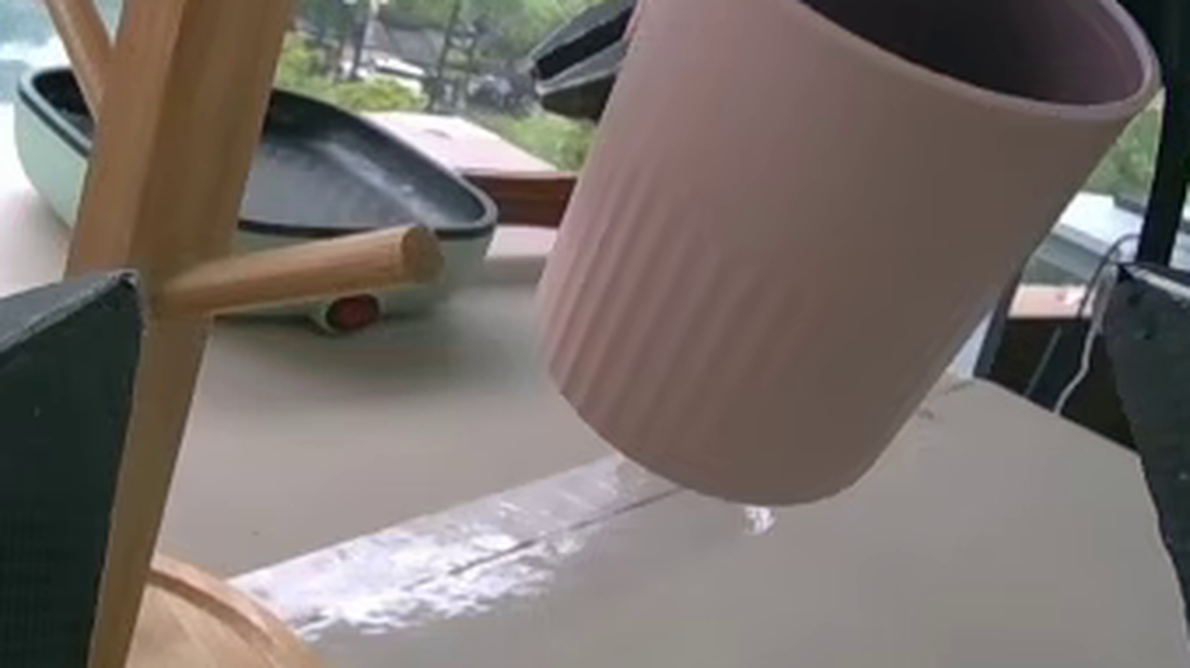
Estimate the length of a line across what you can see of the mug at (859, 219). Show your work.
Real size: about 7.4 cm
Opposite edges: (630, 46), (984, 314)
Apparent size = sqrt((984 - 630)^2 + (314 - 46)^2) = 444 px
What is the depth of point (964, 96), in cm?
19.5
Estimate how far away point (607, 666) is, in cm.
37.6
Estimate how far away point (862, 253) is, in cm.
21.2
